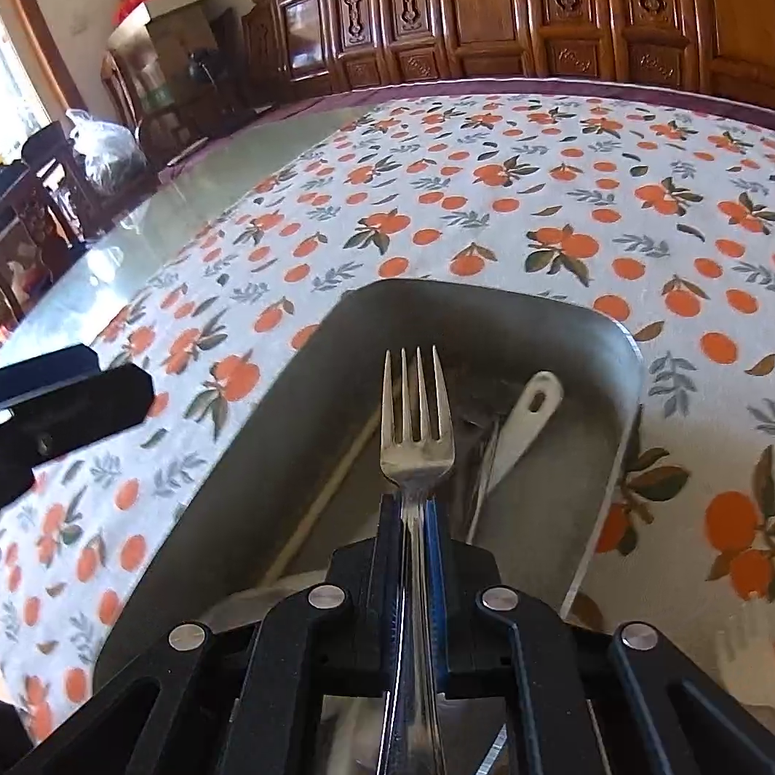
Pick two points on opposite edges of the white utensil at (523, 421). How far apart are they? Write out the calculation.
Real size ≈ 4.7 cm
Opposite edges: (490, 473), (555, 375)
Apparent size = sqrt((555 - 490)^2 + (473 - 375)^2) = 118 px
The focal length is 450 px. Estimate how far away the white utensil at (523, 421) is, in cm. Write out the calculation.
Distance from the camera = focal length * real size / apparent size = 450 * 4.7 / 118 = 17.9 cm
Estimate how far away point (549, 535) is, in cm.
15.5
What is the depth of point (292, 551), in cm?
17.4
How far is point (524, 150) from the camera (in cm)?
36.3
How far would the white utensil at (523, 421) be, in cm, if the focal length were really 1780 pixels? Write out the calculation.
Distance from the camera = focal length * real size / apparent size = 1780 * 4.7 / 118 = 70.9 cm
